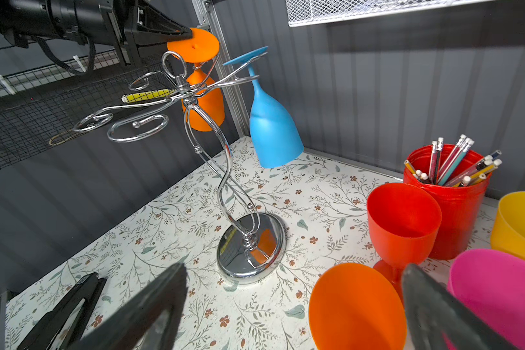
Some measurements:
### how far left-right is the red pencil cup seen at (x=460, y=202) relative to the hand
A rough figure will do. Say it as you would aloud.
right by twenty-three centimetres

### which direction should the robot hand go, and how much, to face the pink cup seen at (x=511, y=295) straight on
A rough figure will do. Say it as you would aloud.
right by twenty-one centimetres and down by twelve centimetres

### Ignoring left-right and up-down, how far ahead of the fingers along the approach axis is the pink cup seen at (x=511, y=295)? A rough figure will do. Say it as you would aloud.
six centimetres

